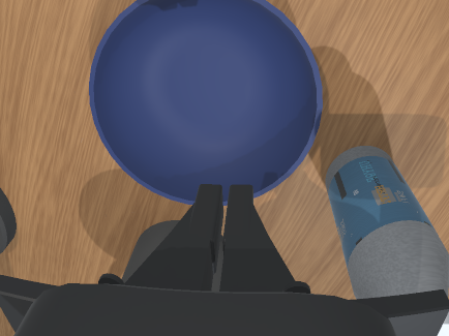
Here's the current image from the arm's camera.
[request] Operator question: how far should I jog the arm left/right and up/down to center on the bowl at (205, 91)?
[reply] 21 mm to the left and 3 mm up.
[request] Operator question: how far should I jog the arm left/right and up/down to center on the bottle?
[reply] 69 mm to the right and 39 mm down.
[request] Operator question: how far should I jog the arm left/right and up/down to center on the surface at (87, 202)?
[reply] 119 mm to the left and 84 mm down.
